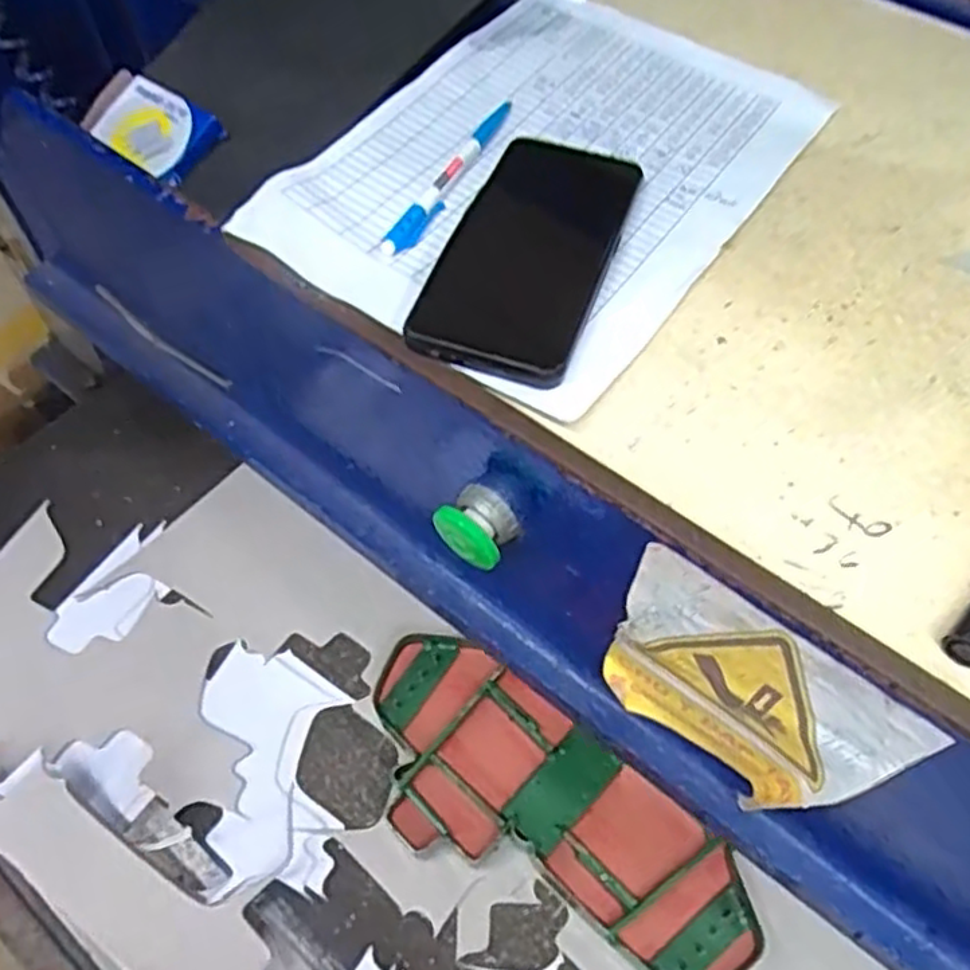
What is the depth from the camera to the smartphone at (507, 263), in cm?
40.4
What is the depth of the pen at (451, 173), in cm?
44.6
